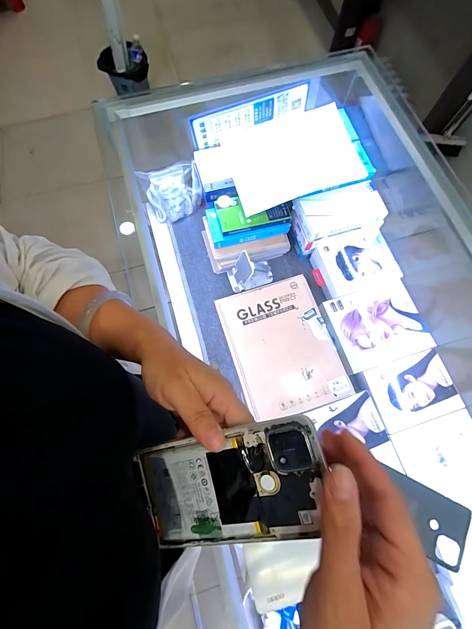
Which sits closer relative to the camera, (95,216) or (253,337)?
(253,337)

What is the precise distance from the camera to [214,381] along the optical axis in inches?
8.29

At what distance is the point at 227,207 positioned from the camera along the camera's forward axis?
2.215 ft

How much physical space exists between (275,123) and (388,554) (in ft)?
2.623

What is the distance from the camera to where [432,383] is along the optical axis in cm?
60.7

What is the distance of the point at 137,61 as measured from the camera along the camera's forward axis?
1487 millimetres

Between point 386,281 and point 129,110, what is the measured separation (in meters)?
0.661

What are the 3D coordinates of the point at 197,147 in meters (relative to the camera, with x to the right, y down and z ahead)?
(-0.095, -0.406, 0.677)

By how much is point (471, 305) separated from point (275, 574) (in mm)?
689

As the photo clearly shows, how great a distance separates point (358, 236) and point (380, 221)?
60 mm

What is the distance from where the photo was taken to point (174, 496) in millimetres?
210

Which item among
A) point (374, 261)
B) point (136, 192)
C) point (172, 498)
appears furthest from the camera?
point (136, 192)

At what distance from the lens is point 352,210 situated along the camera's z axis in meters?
0.647

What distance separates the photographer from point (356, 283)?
66.2 cm

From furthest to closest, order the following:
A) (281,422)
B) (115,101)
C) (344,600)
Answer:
1. (115,101)
2. (281,422)
3. (344,600)

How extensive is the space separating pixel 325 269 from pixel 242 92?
16.50 inches

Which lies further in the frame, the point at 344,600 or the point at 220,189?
the point at 220,189

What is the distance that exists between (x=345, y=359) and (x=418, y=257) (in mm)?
317

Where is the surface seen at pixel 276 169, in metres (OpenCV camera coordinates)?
(0.118, -0.419, 0.805)

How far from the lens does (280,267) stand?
2.430 ft

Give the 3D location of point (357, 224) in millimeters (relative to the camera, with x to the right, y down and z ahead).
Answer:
(286, -211, 654)

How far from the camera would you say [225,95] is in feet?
1.856

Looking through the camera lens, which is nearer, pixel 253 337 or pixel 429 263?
pixel 253 337
